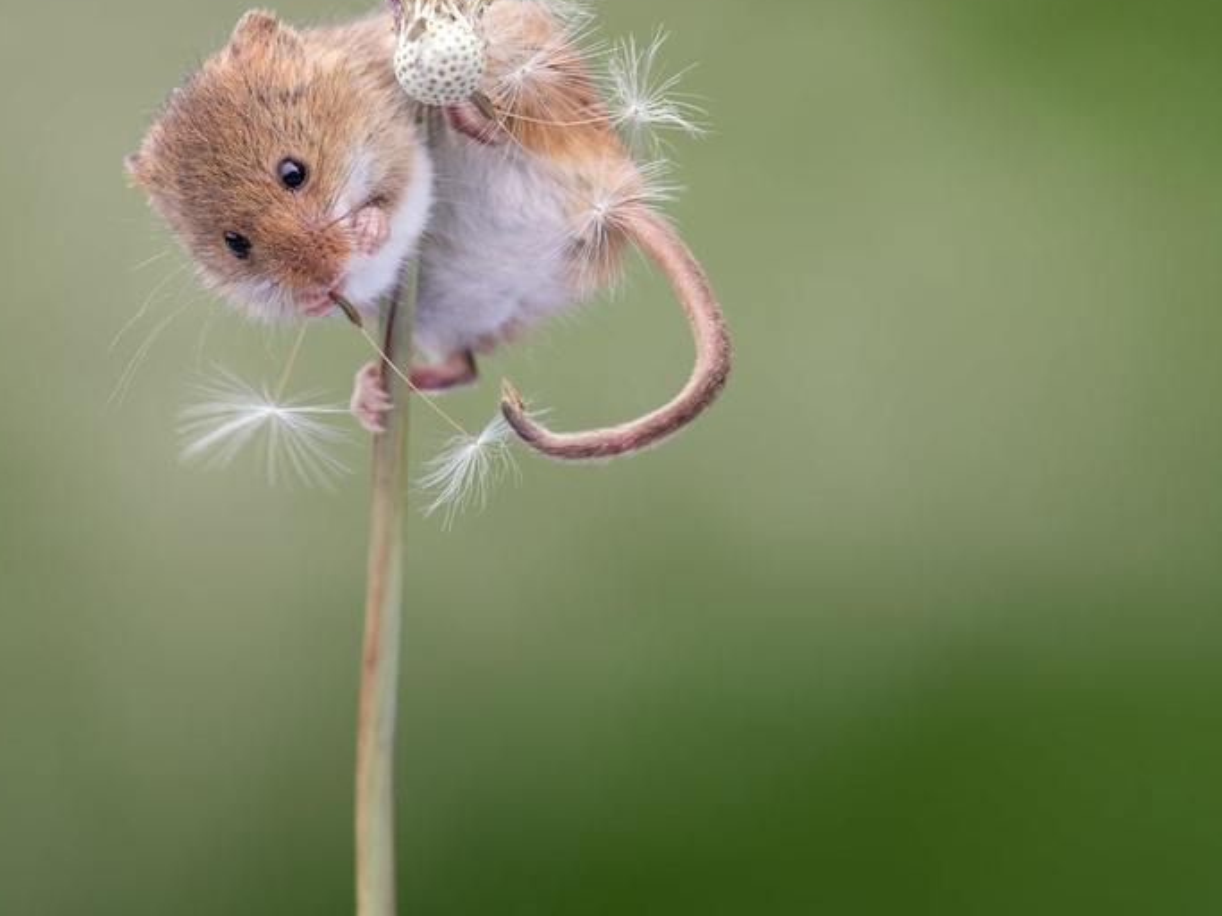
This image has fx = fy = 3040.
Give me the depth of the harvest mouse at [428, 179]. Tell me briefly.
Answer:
Approximately 0.200 meters.
